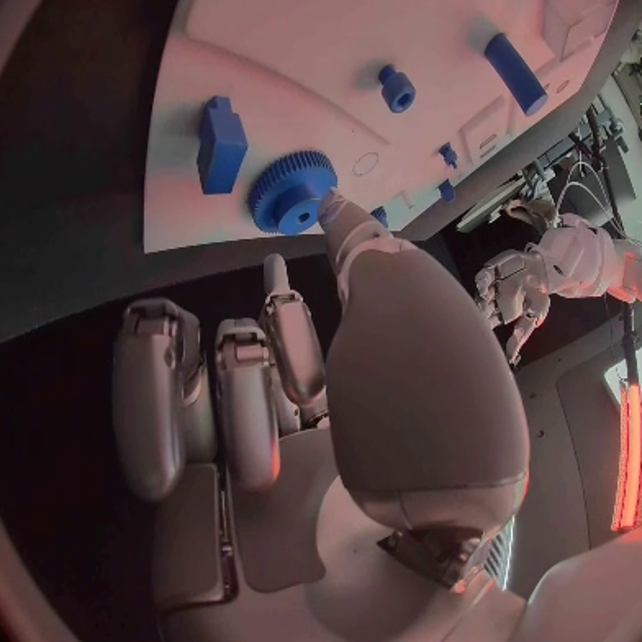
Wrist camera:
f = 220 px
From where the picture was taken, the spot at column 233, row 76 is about 5.9 cm away.
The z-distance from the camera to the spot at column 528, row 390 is 162.1 cm.
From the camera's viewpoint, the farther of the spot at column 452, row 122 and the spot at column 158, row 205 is the spot at column 452, row 122.
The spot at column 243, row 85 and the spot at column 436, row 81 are 10.2 cm apart.
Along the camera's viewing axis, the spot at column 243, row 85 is 6.5 cm out.
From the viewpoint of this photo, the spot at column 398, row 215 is 30.8 cm away.
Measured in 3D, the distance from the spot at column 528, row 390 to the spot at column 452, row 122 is 260.4 cm.
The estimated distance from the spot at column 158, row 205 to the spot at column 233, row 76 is 6.9 cm.
